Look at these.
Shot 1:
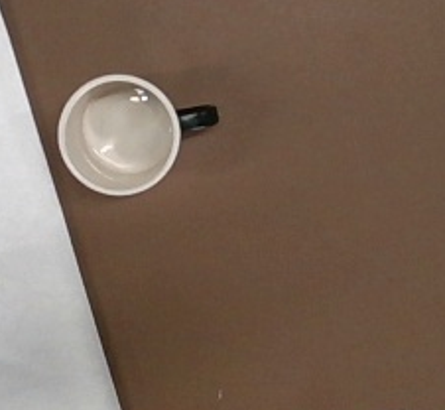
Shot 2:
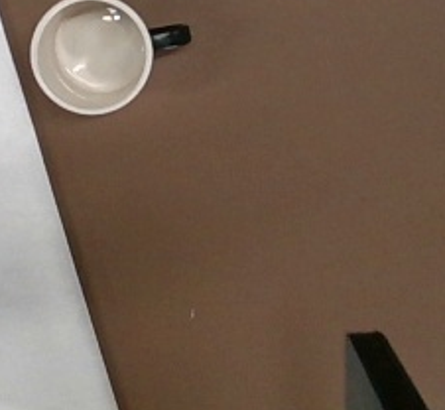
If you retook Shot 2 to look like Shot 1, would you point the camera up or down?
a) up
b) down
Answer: a
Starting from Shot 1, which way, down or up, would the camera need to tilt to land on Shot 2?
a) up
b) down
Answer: b
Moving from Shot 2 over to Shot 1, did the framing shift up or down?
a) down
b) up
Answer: b
